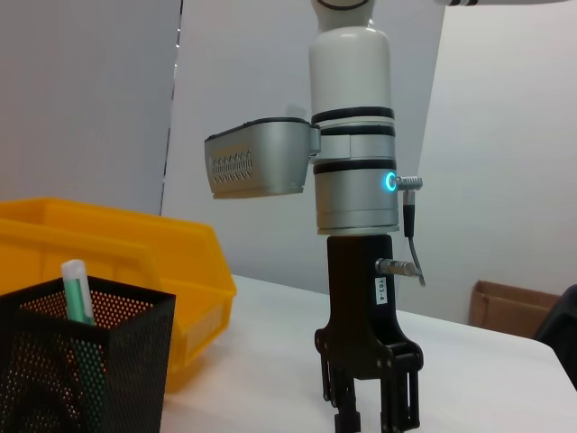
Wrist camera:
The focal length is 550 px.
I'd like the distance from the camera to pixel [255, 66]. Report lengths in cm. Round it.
86 cm.
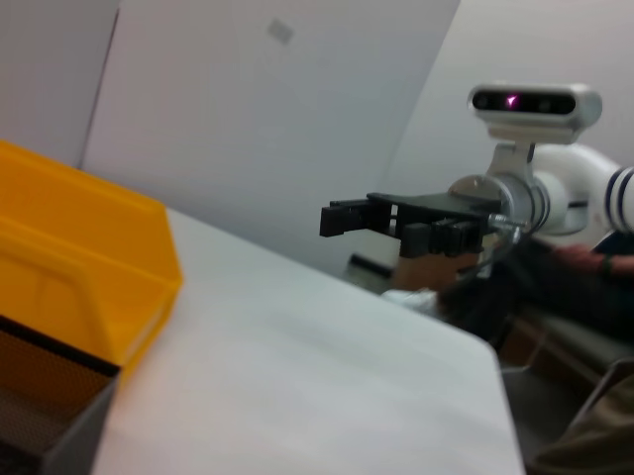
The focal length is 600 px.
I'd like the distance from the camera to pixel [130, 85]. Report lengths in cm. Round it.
80 cm.
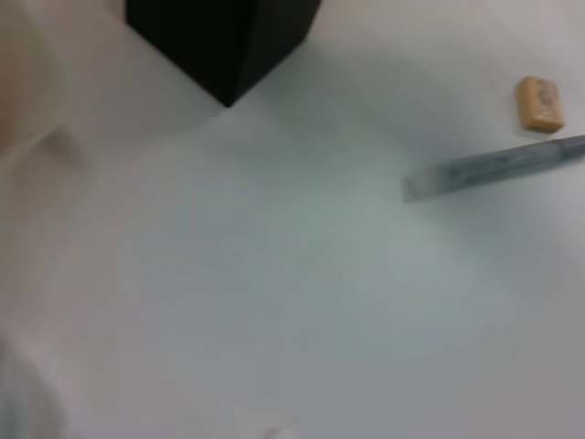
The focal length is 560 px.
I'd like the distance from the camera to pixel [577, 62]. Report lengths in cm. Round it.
38 cm.
